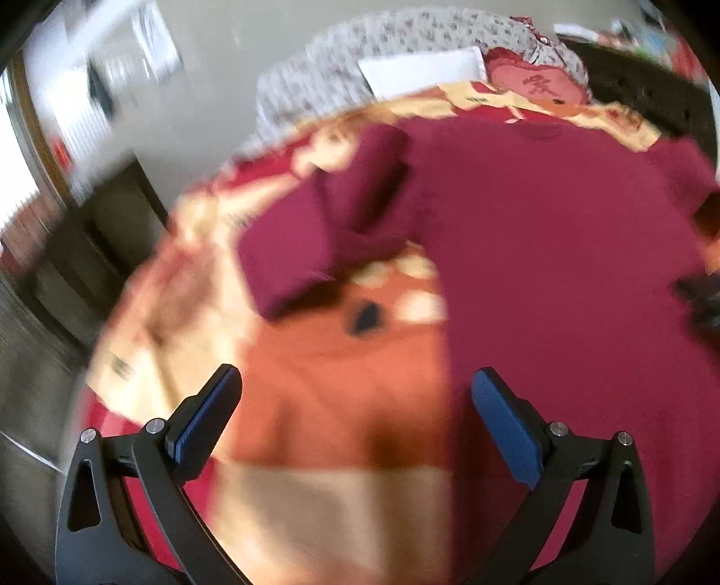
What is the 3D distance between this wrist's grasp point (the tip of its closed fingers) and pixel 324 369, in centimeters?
4.8

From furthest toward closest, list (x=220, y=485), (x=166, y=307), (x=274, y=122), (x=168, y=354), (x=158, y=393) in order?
(x=274, y=122) > (x=166, y=307) > (x=168, y=354) > (x=158, y=393) > (x=220, y=485)

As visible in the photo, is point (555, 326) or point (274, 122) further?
point (274, 122)

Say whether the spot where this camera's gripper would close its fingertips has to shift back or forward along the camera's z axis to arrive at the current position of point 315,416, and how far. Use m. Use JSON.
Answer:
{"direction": "forward", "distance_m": 0.022}

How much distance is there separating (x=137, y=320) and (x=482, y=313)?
13.05 inches

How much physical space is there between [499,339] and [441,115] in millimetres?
448

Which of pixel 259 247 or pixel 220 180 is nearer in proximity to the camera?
pixel 259 247

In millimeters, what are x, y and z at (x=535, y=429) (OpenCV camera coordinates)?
(54, 40, 63)

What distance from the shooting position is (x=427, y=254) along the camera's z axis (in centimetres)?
20.8

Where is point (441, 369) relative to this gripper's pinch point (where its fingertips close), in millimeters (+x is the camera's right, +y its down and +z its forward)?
(48, 7, 18)

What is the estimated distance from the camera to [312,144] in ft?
1.31

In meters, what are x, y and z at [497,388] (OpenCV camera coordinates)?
(0.052, 0.034, 0.088)

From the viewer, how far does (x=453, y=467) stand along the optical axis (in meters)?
0.11

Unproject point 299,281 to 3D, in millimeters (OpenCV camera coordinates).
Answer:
(-38, -9, 185)

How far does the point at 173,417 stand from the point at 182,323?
0.18m

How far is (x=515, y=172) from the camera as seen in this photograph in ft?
0.76

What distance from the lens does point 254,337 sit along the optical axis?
0.653ft

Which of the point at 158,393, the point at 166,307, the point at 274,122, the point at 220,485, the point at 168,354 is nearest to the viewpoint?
the point at 220,485

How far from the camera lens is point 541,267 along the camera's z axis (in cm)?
17.3

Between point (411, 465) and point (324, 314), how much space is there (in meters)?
0.12

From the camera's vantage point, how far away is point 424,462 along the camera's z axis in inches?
4.67

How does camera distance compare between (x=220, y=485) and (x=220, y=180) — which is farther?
(x=220, y=180)

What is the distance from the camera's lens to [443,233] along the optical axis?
21.7cm

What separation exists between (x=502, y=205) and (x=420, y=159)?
4.07 inches

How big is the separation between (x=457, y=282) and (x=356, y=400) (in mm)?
103

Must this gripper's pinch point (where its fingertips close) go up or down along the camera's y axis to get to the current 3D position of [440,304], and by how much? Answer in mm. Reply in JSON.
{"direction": "up", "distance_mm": 28}

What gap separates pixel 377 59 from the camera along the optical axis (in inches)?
26.55
